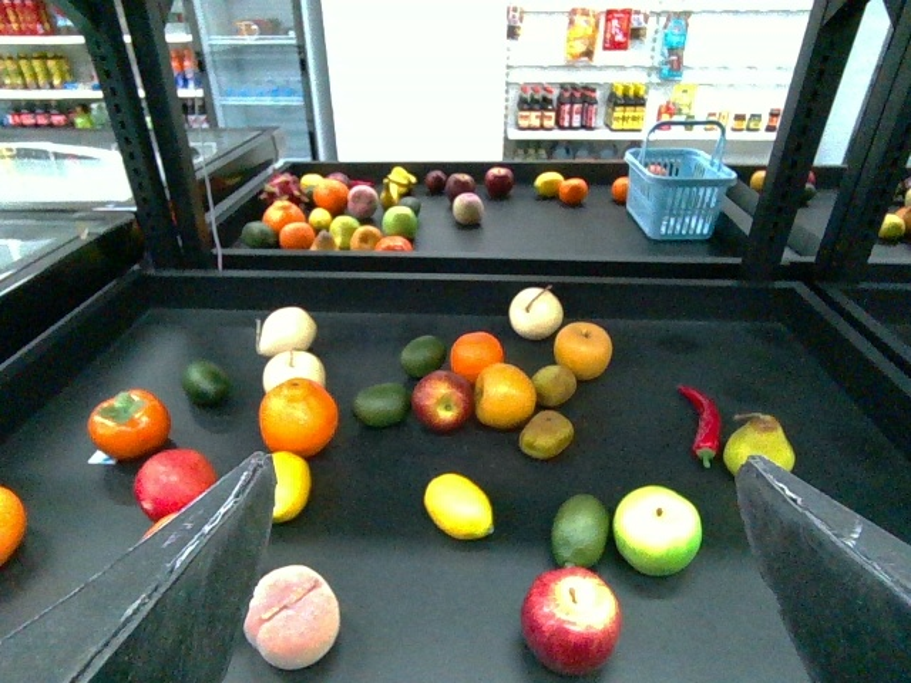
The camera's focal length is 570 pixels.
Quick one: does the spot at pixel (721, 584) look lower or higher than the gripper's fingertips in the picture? Lower.
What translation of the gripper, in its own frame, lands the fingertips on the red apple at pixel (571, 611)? Right 8.8 cm, down 35.8 cm, forward 22.3 cm.
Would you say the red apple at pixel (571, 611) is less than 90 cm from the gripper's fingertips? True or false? True.
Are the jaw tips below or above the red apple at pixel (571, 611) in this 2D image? Above.
